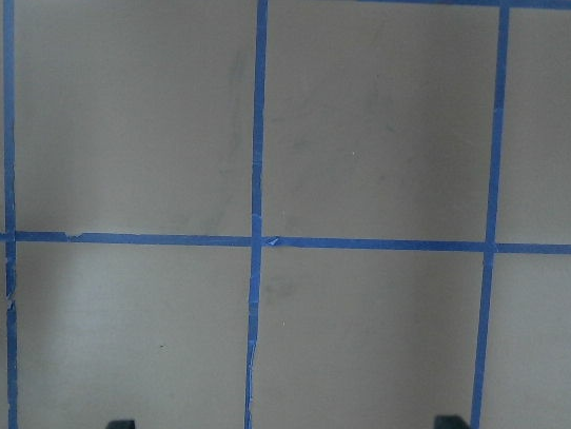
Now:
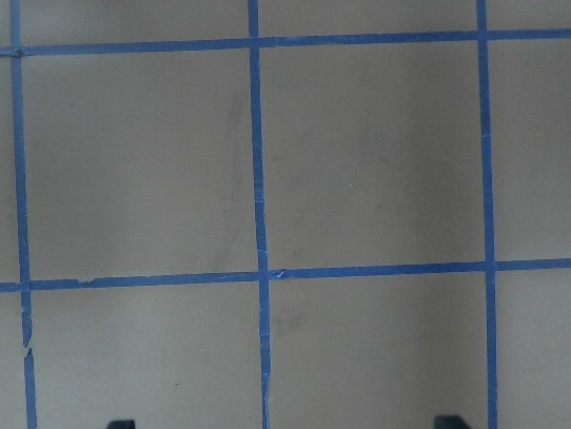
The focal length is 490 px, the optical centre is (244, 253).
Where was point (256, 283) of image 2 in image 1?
[248, 248]
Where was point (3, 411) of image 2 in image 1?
out of view
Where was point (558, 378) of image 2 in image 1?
[547, 365]
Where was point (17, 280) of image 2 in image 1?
[2, 230]
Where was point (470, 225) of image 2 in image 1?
[473, 203]
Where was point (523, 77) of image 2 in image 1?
[543, 51]
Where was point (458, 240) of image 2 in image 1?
[460, 219]
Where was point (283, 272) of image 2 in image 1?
[277, 239]
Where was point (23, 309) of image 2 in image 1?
[8, 260]
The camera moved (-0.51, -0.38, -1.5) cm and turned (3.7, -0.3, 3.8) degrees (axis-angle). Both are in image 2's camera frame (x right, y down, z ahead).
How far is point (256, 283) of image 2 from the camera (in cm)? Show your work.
In image 1: (248, 248)
Lens distortion: small
Corrected for the turn = (248, 248) rotated by (-3.7, 0.3, -3.8) degrees = (251, 279)
Shift in x = 251 - 256 = -5 px, too small to triangulate
Estimated depth ~ 50.3 cm
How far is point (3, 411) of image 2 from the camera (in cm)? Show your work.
In image 1: out of view, so can't triangulate
Estimated depth ~ 50.2 cm
